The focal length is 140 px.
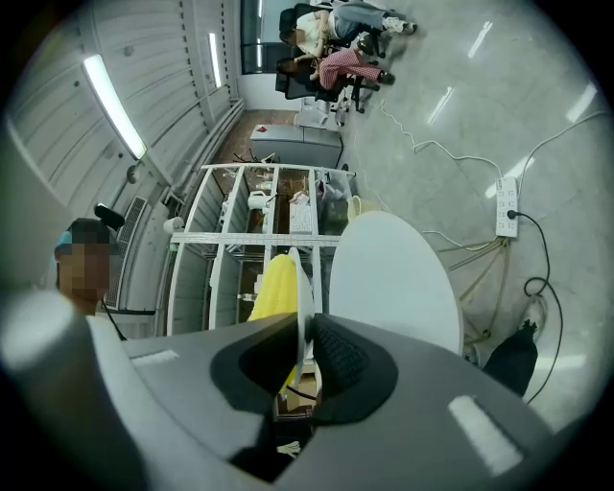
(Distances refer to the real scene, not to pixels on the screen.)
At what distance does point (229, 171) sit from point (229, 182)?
0.749m

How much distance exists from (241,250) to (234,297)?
561 mm

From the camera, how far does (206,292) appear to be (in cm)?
145.2

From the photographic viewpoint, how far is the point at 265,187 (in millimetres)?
1518

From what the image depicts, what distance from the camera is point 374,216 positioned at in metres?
0.263

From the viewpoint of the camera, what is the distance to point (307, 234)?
1323 millimetres

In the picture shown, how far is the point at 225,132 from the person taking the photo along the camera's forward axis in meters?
2.602

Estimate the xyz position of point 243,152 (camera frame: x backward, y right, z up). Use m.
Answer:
(-2.489, -1.332, 1.826)

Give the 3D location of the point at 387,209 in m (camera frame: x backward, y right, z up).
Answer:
(-1.110, 0.645, 0.286)

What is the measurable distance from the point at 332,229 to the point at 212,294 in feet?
4.165

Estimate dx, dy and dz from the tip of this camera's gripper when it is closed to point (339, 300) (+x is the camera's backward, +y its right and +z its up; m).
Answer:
(-0.344, 0.103, -0.133)

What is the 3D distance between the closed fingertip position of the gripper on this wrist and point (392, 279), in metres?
0.169

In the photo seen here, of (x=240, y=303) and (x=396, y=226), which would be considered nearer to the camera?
(x=396, y=226)

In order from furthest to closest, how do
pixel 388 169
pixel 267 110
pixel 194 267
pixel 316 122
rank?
1. pixel 267 110
2. pixel 316 122
3. pixel 194 267
4. pixel 388 169

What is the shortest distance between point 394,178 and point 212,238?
1595 mm

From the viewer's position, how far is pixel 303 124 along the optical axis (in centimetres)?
207.6

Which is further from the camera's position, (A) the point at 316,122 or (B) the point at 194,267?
(A) the point at 316,122

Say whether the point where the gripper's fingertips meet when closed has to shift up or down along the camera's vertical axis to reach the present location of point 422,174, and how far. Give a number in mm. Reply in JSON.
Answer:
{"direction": "up", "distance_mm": 489}

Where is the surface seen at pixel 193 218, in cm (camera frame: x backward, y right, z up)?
(-122.4, -117.1, 25.9)

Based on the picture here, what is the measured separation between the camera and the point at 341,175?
1.628 metres

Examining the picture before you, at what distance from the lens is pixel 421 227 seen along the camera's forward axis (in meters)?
0.762

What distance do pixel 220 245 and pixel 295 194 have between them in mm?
915

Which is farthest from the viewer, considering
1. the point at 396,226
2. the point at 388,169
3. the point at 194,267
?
the point at 194,267

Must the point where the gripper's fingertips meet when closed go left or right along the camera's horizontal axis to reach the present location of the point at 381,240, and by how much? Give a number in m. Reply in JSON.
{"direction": "right", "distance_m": 0.133}

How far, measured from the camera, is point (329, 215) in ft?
4.784

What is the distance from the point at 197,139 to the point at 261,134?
157.9 cm
